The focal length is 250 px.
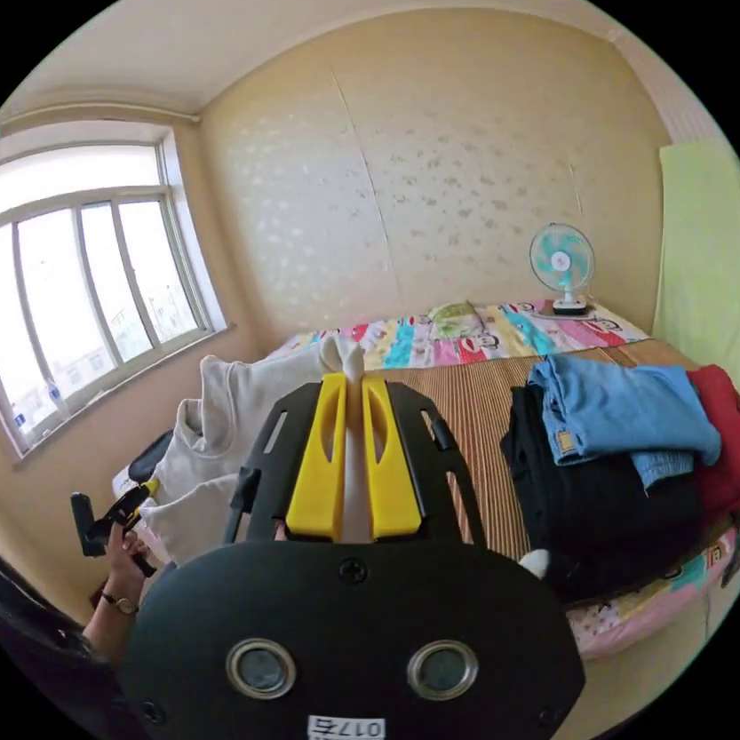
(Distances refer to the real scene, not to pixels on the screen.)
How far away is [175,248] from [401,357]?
219.7cm

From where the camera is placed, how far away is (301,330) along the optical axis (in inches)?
87.06

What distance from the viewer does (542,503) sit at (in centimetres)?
27.6

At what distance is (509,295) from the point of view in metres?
1.64

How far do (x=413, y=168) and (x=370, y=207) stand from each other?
42.8 centimetres

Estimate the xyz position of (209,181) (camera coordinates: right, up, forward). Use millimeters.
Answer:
(-1504, 1838, 1685)

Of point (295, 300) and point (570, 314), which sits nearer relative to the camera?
point (570, 314)

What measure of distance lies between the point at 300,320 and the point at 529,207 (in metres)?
2.04

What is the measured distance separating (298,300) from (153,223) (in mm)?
1591

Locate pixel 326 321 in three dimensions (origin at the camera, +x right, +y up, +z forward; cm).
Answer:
(-37.4, 42.3, 211.0)

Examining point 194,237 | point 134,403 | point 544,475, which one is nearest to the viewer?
point 544,475

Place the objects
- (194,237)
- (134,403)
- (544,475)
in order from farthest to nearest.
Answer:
1. (194,237)
2. (134,403)
3. (544,475)

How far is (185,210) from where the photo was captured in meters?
1.54

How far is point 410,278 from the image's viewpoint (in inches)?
70.02

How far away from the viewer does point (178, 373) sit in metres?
1.52

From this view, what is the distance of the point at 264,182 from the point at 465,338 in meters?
2.01

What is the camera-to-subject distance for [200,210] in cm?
166.2

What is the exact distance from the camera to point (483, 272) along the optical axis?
1620 mm

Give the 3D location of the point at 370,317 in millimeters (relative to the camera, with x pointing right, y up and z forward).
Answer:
(1, 425, 2001)

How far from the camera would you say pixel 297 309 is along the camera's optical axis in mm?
2127

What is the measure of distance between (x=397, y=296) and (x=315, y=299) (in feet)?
2.28

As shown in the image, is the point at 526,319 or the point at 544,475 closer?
the point at 544,475

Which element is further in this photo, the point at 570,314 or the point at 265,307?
the point at 265,307
